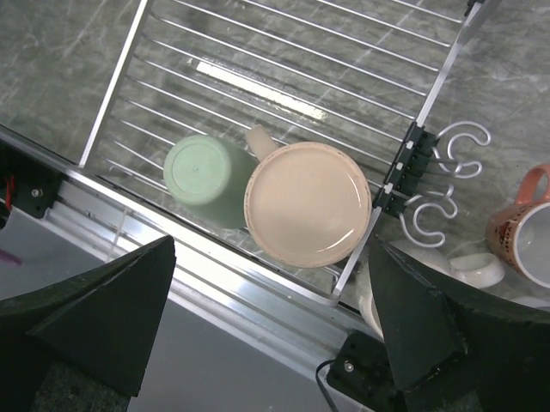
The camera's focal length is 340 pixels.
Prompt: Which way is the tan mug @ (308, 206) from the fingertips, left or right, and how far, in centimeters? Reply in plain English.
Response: I'd say 2.0 cm to the right.

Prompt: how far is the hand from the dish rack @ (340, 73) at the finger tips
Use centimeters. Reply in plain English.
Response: I'd put it at 28.1 cm.

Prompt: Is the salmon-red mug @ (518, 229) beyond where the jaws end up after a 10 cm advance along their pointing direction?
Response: Nope

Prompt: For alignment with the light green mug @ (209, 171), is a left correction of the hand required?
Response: Yep

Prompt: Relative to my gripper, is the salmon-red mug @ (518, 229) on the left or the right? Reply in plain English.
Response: Looks like right.

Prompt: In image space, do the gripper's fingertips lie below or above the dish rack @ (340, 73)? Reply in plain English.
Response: In the image, the gripper's fingertips are below the dish rack @ (340, 73).

